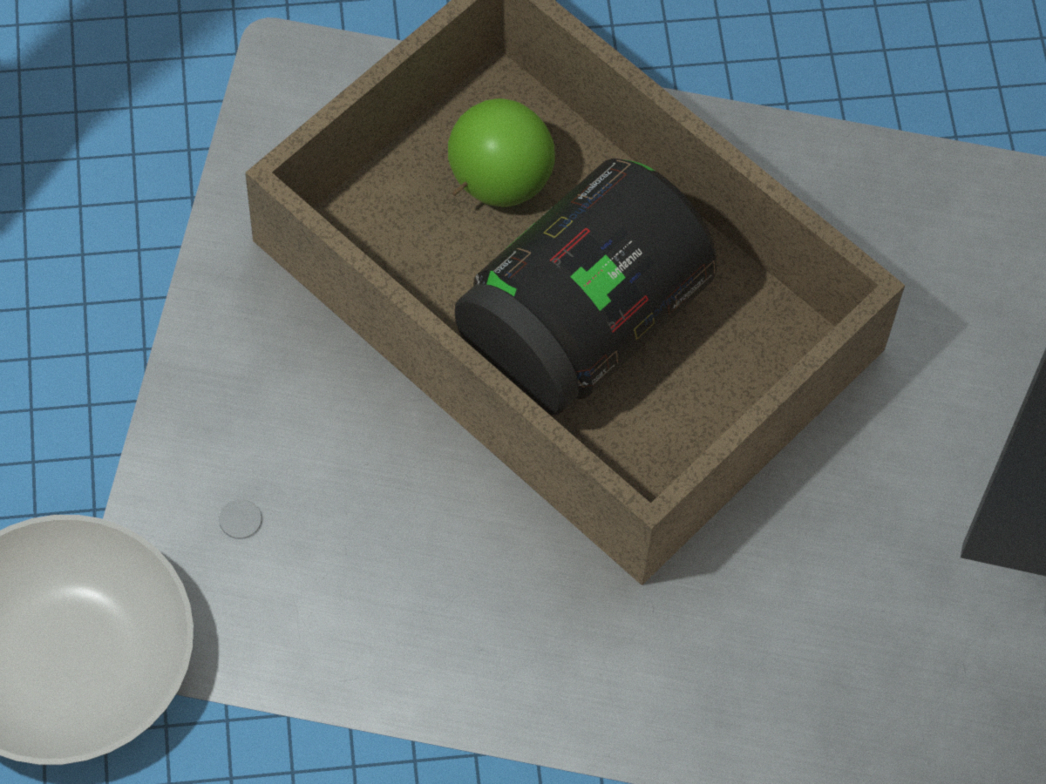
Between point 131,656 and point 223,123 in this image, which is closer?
point 131,656

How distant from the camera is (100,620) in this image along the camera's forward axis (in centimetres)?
148.0

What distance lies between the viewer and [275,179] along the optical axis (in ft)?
4.991

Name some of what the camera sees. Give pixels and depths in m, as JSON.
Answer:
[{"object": "coin", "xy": [240, 519], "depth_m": 1.510}, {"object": "bowl", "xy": [85, 638], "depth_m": 1.475}]

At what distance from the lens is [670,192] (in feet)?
4.942

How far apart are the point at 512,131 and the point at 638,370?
0.490 feet

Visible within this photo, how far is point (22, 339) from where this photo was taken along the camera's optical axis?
1.558 metres

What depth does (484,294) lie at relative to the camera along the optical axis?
4.879 feet

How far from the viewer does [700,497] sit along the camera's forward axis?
1.471m

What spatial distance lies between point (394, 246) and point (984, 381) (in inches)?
13.33

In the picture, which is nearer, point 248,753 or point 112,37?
point 248,753

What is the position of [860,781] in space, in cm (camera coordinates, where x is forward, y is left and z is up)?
(145.7, -17.5, -20.2)

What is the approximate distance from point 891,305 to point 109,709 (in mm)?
466

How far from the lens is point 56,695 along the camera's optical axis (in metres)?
1.460

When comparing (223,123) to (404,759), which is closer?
(404,759)

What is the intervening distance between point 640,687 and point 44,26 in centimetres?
53.3

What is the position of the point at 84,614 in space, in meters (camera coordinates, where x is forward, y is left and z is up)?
(1.481, 0.231, -0.117)

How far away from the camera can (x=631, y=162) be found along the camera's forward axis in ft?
4.987
